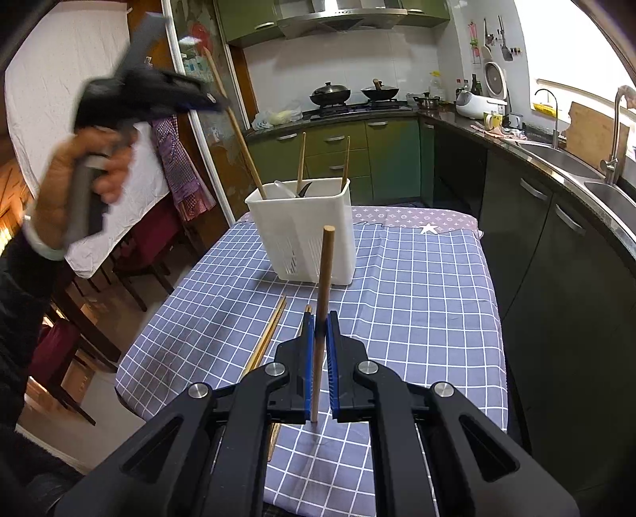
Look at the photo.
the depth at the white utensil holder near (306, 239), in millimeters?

approx. 345 millimeters

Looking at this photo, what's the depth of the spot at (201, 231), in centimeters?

approx. 152.6 centimeters

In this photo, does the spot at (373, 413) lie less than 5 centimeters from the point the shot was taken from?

no

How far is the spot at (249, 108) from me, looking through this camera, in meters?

approx. 1.747 meters

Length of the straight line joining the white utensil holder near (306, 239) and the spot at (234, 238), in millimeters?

approx. 309 millimeters

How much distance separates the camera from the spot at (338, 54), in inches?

approx. 60.6 inches

